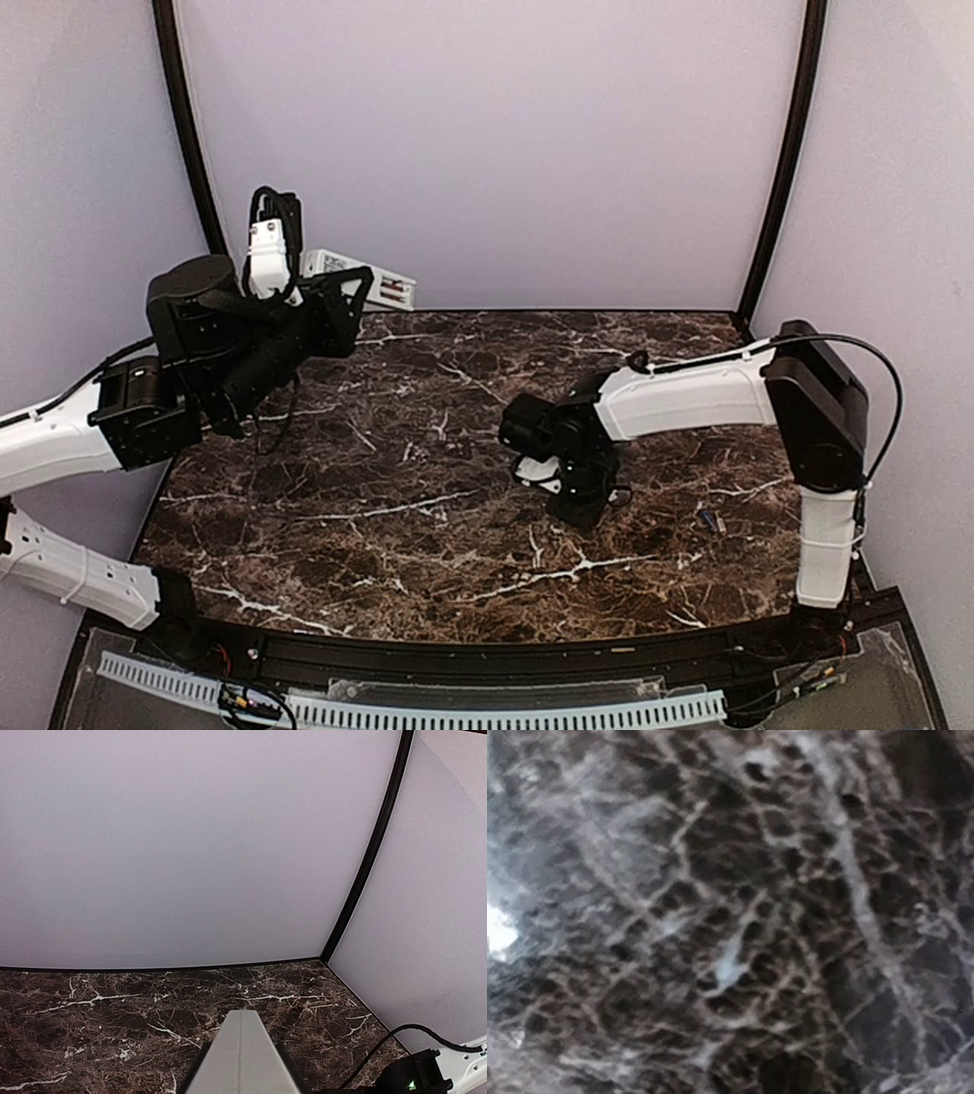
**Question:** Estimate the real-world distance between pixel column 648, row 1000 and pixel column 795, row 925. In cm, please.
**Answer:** 2.0

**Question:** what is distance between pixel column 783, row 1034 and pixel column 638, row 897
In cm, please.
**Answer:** 2.6

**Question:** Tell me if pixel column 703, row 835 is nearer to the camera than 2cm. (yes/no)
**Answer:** No

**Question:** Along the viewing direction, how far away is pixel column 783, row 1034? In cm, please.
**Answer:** 7.1

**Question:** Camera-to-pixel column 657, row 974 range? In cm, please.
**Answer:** 6.6

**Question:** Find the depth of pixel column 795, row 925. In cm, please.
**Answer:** 6.6

